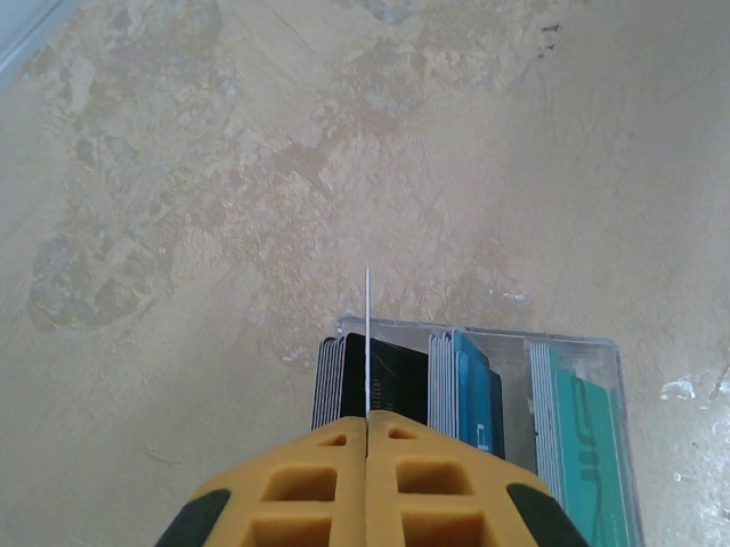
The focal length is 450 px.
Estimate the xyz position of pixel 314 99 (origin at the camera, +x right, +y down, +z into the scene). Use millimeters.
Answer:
(-29, -106, 275)

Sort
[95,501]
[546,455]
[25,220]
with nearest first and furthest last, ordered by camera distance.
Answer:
[546,455] < [95,501] < [25,220]

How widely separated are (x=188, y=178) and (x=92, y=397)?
0.421ft

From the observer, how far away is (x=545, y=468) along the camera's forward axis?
13.9 centimetres

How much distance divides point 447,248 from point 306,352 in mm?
88

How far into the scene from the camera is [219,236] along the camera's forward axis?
244 millimetres

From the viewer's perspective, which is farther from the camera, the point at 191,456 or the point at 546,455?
the point at 191,456

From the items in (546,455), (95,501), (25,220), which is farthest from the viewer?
(25,220)

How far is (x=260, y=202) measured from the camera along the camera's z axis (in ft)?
0.82

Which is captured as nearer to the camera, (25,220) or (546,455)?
(546,455)

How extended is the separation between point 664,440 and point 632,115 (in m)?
0.17

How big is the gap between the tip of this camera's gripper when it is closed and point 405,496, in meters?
0.04

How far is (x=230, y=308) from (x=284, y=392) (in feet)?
0.17

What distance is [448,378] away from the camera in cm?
13.8

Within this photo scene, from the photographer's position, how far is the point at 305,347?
0.22m

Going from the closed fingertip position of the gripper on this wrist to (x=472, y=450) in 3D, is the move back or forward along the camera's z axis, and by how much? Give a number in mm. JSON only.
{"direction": "back", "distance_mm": 21}

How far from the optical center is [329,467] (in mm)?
70

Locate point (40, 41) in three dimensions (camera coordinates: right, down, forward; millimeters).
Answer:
(-233, -167, 320)

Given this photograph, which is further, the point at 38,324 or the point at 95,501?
the point at 38,324

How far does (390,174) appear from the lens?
24.9cm

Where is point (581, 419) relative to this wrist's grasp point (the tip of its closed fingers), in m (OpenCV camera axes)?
(0.079, 0.020, 0.065)

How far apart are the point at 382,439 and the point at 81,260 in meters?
0.23

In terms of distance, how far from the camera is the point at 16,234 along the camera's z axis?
25.7cm

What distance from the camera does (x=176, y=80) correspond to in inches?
11.49

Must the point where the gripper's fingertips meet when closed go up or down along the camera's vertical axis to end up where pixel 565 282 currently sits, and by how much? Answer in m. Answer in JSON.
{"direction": "up", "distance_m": 0.029}

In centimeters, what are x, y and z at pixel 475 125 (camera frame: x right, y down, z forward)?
(6.6, -8.4, 25.6)

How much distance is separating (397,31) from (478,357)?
0.757 ft
